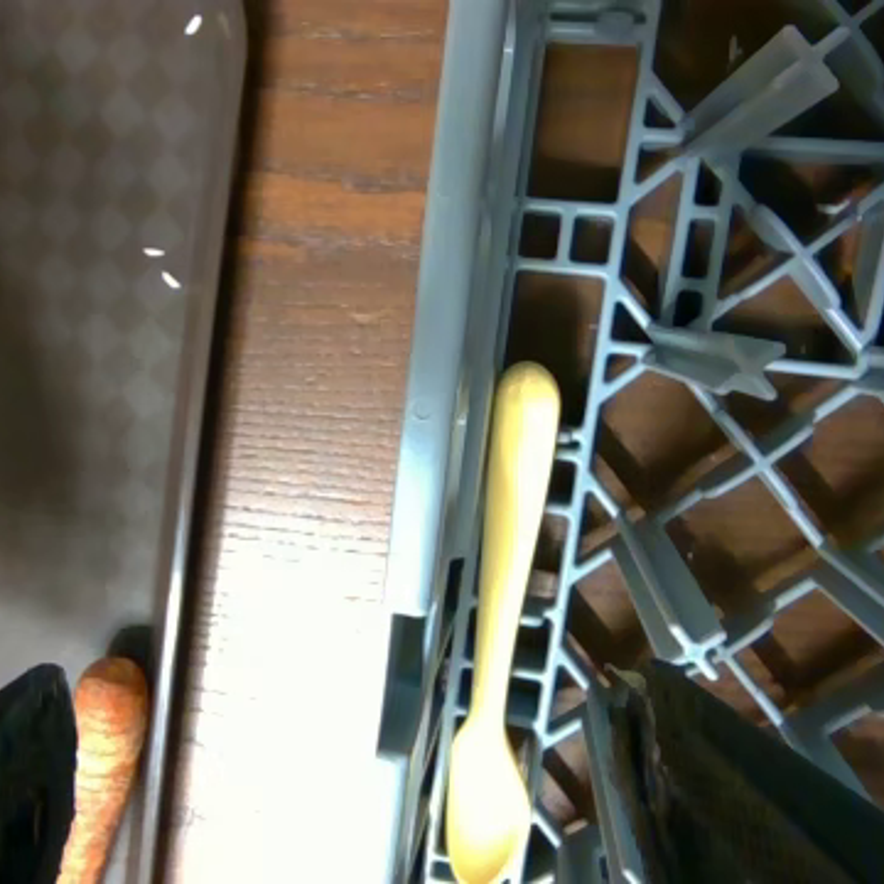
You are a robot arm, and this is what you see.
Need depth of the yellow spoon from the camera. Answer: ~9.6 inches
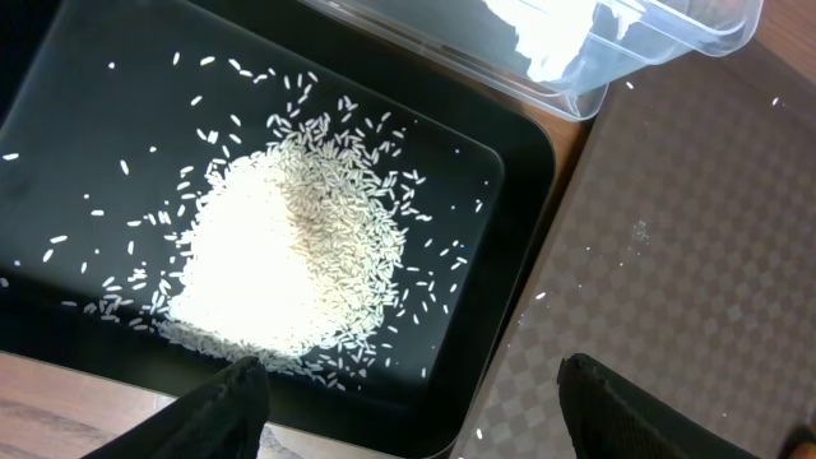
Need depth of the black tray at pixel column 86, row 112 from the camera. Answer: ~7.9 inches
